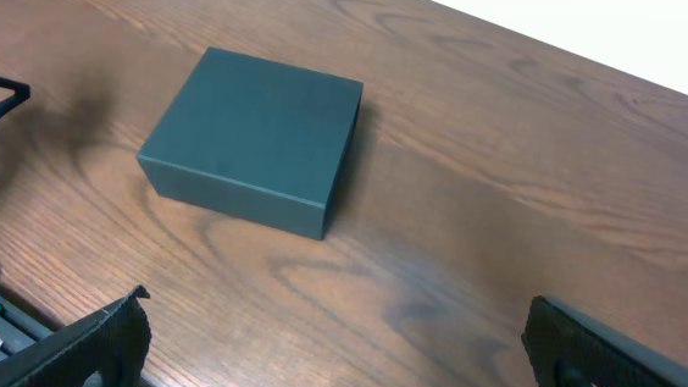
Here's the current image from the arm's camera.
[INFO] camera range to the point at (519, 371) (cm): 41
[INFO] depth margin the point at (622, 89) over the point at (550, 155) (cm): 9
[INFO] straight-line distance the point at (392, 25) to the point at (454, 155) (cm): 28
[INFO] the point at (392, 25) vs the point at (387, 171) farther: point at (392, 25)
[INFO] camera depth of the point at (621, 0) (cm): 61
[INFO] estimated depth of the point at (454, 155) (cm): 54
